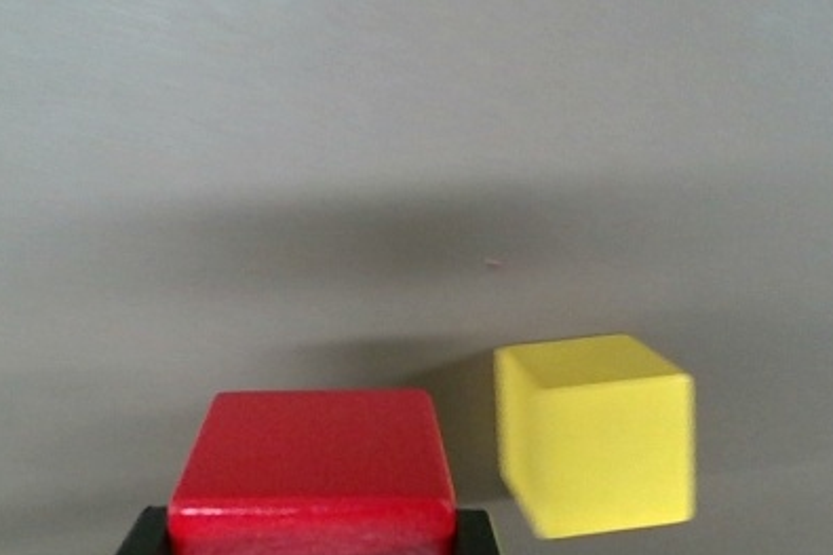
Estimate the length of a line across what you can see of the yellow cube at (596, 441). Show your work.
Physical size ~ 6.6 cm
Edge pixels: (592, 338), (601, 530)
Apparent size = sqrt((601 - 592)**2 + (530 - 338)**2) = 192 px
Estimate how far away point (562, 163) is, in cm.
29.0
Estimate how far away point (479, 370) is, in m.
0.30
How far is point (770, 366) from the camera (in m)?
0.31
